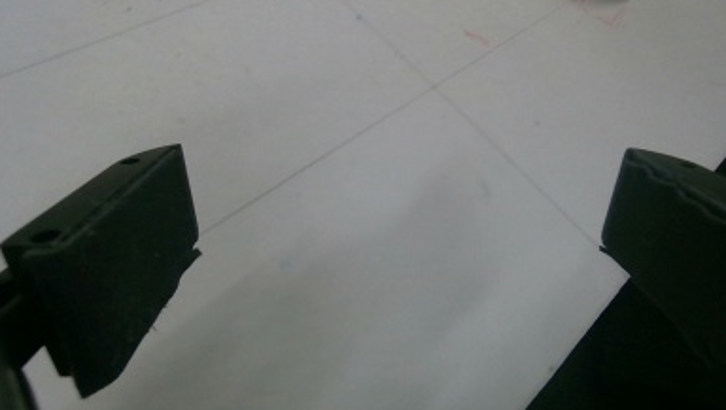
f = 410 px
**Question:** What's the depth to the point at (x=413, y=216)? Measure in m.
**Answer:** Estimated at 0.146 m.

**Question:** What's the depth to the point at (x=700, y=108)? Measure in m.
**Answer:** Estimated at 0.196 m.

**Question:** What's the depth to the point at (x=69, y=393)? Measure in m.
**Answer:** Estimated at 0.107 m.

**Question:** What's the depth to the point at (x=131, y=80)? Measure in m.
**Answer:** Estimated at 0.151 m.

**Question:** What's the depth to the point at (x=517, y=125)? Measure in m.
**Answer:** Estimated at 0.172 m.

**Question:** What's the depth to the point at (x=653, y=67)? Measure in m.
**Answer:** Estimated at 0.204 m.

